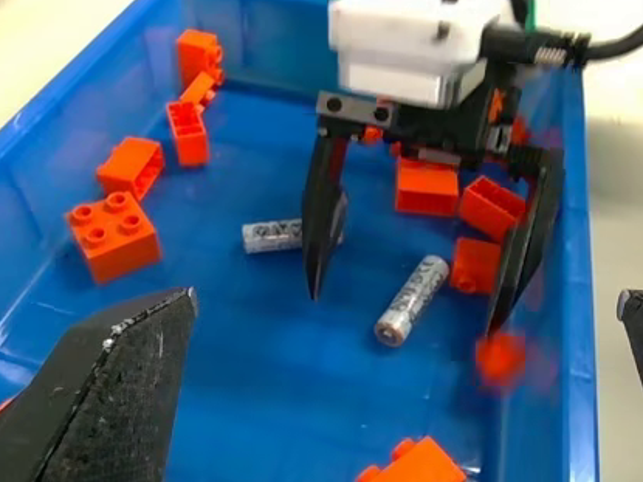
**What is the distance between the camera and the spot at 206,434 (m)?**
about 0.222 metres

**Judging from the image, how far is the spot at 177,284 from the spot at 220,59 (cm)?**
about 15.8 centimetres

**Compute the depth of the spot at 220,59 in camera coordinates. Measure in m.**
about 0.366 metres

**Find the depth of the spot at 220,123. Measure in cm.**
about 35.3 centimetres

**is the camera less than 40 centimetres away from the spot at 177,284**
yes

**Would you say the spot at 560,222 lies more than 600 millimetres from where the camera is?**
no

